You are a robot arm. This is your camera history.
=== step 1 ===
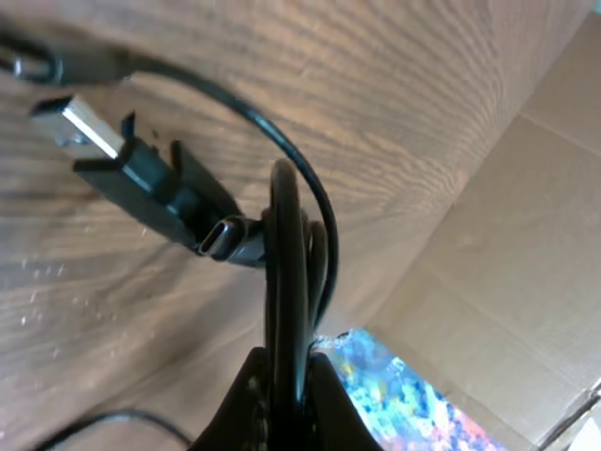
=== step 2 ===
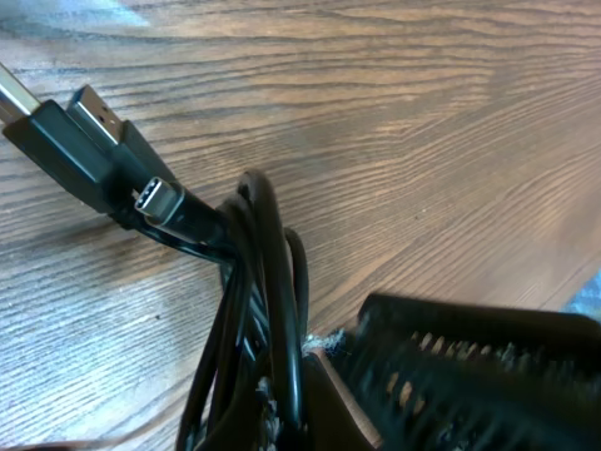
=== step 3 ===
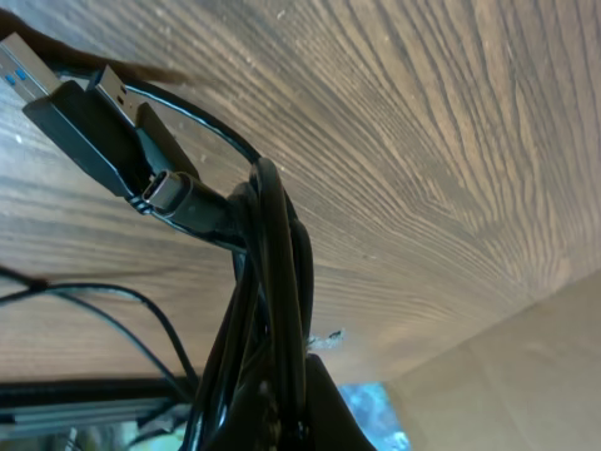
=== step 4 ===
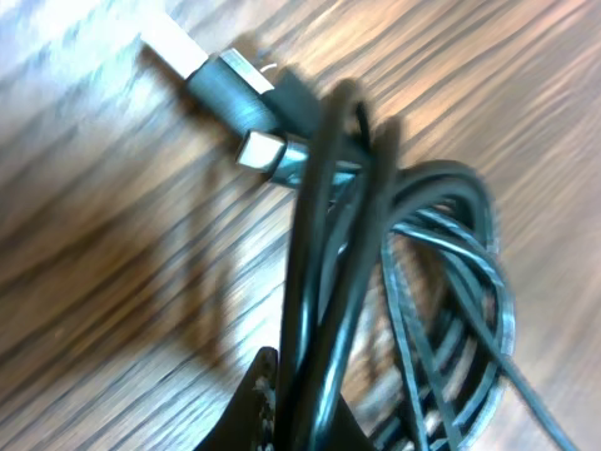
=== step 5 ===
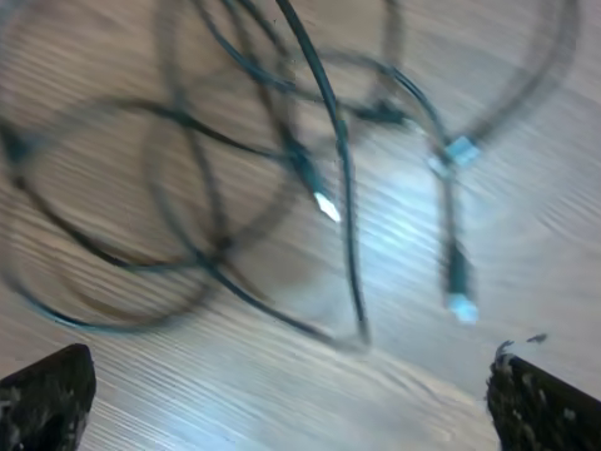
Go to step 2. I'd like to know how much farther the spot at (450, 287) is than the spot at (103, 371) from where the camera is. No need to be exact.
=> 20 cm
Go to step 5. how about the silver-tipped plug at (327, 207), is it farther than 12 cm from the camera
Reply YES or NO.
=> YES
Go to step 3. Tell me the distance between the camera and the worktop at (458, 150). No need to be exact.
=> 25 cm
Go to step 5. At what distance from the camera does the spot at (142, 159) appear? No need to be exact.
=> 27 cm
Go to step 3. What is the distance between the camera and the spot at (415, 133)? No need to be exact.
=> 22 cm
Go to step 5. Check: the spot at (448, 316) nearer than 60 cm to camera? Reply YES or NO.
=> YES
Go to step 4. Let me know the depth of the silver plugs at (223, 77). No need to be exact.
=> 9 cm
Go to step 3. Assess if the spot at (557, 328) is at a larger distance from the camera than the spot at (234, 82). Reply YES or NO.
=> YES
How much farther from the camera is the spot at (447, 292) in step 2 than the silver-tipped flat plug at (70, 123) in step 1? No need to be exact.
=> 29 cm
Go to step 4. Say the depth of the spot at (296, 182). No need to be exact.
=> 10 cm
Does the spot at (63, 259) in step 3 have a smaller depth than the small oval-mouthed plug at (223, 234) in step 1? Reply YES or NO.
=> NO
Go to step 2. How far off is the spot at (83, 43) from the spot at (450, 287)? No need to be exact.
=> 35 cm
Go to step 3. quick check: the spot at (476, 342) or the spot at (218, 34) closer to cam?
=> the spot at (218, 34)
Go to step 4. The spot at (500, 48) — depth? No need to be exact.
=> 14 cm
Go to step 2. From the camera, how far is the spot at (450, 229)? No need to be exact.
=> 35 cm
